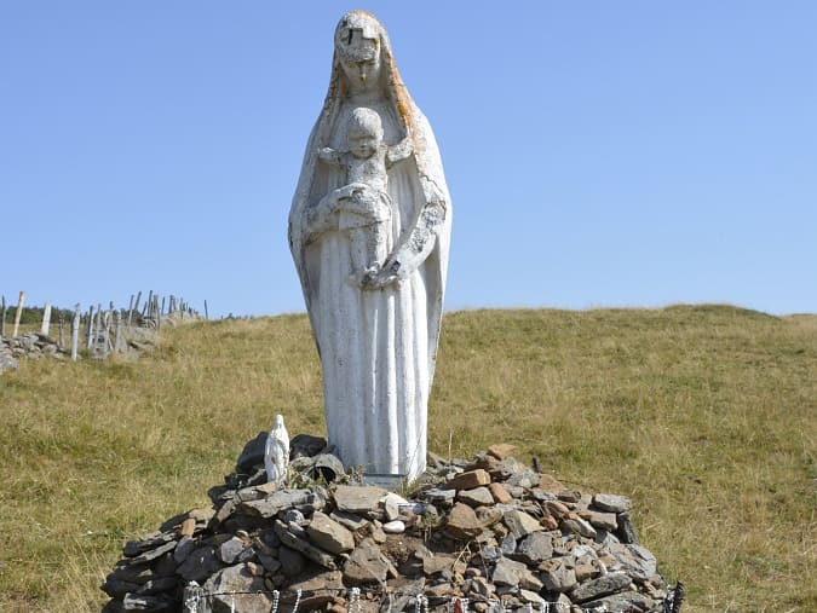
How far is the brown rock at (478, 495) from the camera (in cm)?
639.8
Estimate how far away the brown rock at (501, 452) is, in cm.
741.8
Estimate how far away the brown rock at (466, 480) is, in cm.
659.8
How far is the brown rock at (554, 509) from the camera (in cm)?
659.4
